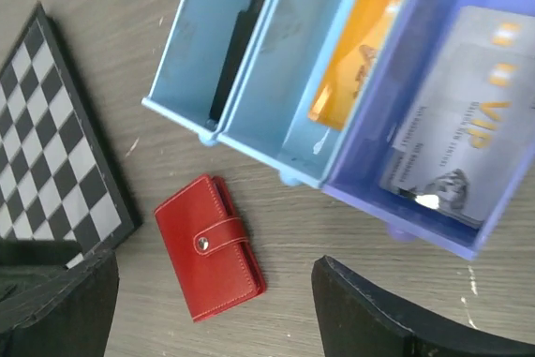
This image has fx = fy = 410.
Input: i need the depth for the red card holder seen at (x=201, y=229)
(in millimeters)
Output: 328 millimeters
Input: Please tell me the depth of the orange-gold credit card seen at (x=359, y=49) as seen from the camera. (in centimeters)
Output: 26 centimeters
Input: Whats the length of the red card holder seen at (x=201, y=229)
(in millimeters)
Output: 104 millimeters
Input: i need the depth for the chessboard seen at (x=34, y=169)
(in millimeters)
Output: 479 millimeters
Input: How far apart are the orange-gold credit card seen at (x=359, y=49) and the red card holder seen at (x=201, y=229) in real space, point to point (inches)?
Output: 7 inches
